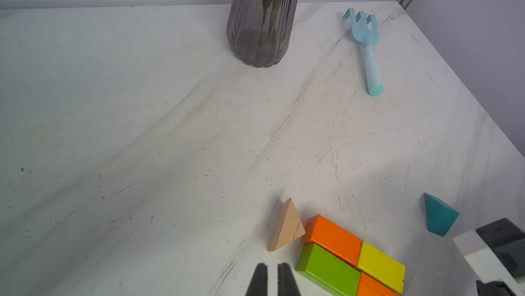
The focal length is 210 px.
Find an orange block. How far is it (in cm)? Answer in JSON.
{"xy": [324, 233], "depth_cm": 23.6}
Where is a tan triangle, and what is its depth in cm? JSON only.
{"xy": [289, 229], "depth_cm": 22.8}
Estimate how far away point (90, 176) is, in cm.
22.1
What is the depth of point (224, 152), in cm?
27.3
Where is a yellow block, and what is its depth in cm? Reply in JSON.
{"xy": [374, 263], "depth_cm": 23.9}
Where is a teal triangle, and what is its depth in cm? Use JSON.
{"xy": [440, 214], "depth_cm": 30.7}
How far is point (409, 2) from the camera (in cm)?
63.0
